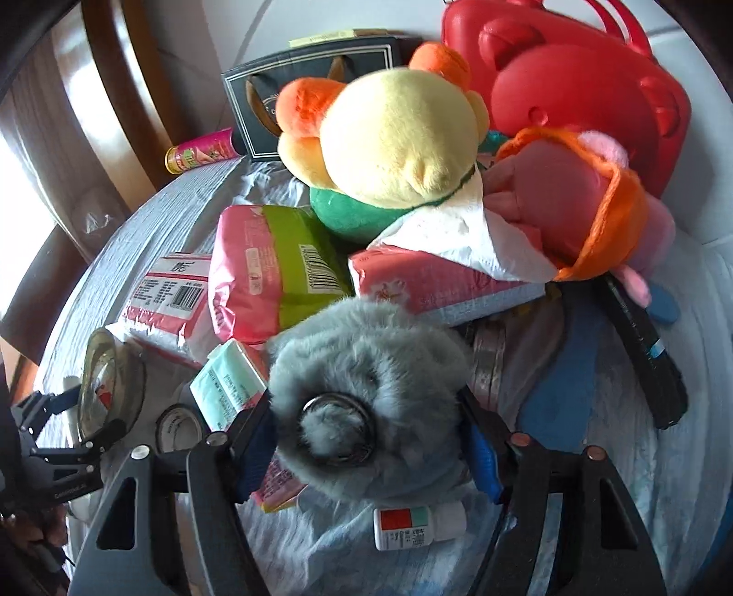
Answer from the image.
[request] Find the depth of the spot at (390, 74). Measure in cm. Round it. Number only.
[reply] 8
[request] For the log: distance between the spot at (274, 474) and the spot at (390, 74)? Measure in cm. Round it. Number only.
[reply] 17
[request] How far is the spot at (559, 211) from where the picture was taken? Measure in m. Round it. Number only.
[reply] 0.12
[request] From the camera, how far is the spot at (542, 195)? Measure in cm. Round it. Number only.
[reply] 13
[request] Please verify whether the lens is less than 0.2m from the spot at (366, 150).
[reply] yes
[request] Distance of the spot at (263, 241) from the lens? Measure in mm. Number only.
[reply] 180
